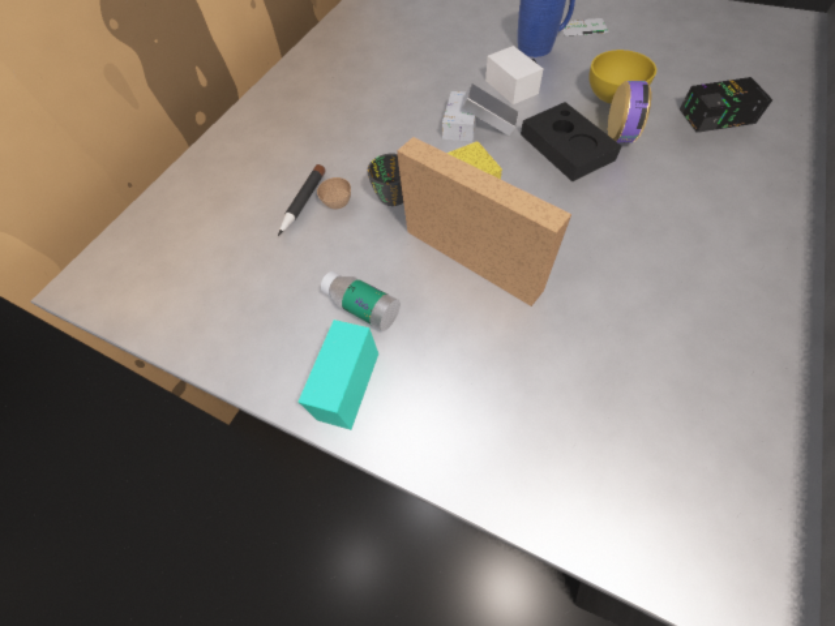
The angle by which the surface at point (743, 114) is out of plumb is 0 degrees.
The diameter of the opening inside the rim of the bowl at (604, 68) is 9.5 cm.
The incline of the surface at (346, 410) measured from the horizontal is 90 degrees.
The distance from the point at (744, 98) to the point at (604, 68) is 21.7 cm.
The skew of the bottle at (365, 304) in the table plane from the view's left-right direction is 33 degrees.
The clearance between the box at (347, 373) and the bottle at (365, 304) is 2.4 cm.
